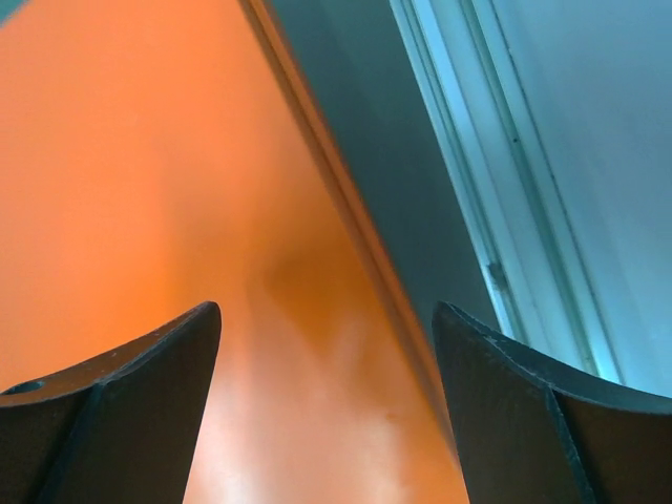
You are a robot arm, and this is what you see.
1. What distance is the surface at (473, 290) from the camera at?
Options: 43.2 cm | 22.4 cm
22.4 cm
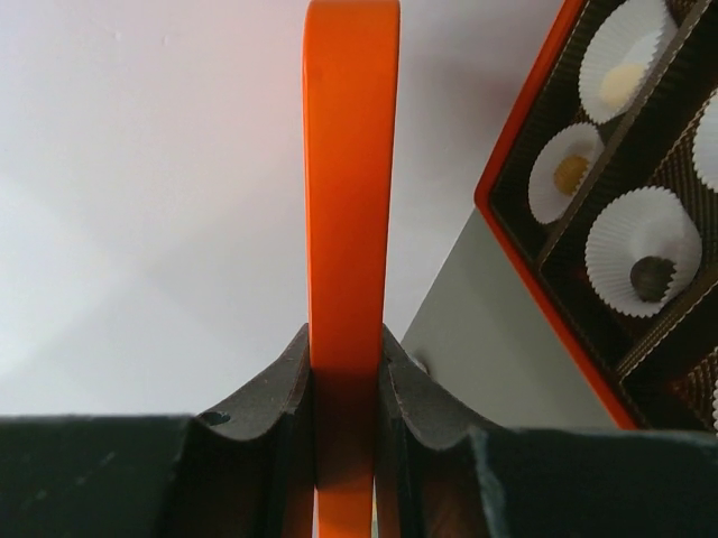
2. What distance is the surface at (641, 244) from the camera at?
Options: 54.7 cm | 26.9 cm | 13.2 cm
26.9 cm
